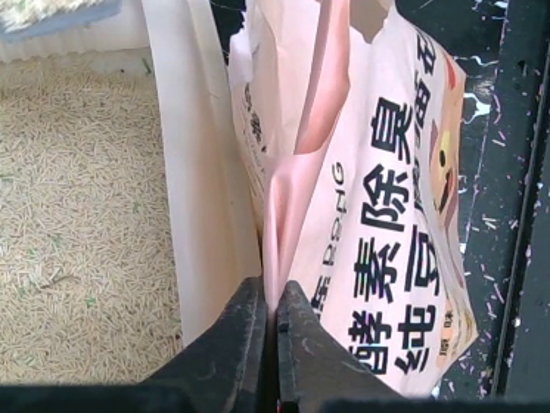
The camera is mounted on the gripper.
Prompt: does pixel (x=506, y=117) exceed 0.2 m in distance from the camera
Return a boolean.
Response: true

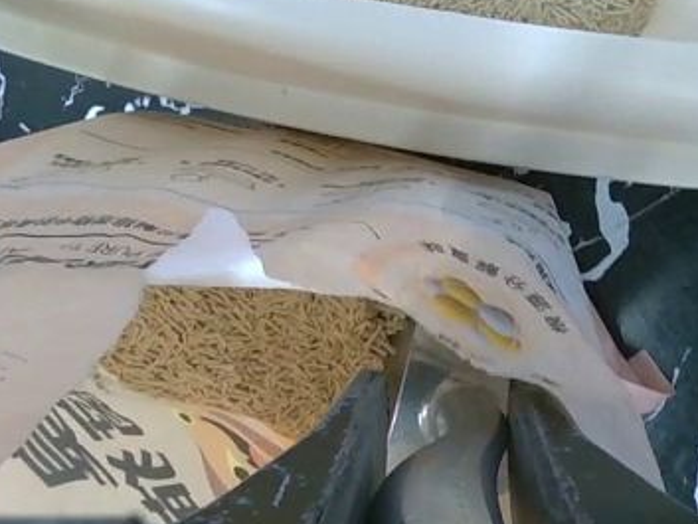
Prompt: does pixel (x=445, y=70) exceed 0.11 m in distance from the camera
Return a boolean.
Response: true

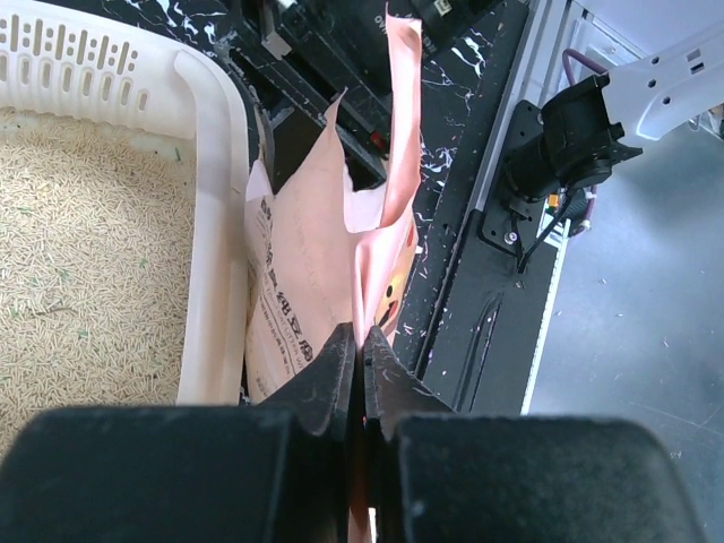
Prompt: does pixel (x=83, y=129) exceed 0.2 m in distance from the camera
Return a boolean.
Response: true

